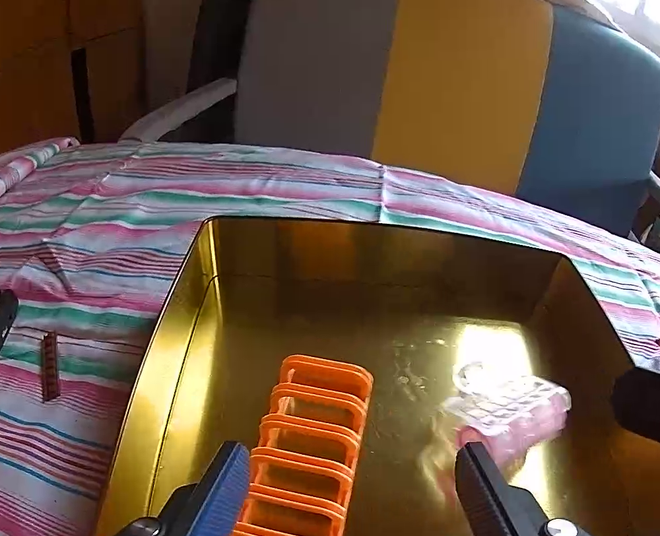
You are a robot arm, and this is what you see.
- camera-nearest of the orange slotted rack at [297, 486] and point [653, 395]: Point [653, 395].
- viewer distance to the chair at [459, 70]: 34.0 inches.
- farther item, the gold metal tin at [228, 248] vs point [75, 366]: The gold metal tin at [228, 248].
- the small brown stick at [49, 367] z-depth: 8.9 inches.
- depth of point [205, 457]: 7.3 inches.
